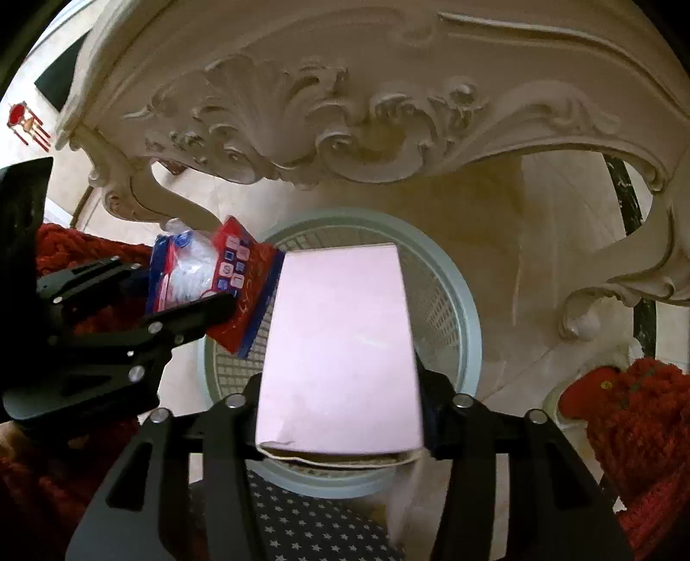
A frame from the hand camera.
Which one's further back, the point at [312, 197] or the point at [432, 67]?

The point at [312, 197]

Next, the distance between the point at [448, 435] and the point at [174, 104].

Approx. 210 millimetres

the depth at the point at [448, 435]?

Approx. 65 millimetres

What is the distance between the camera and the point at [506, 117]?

Approx. 87 millimetres

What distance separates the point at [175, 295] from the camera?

Approx. 129 millimetres

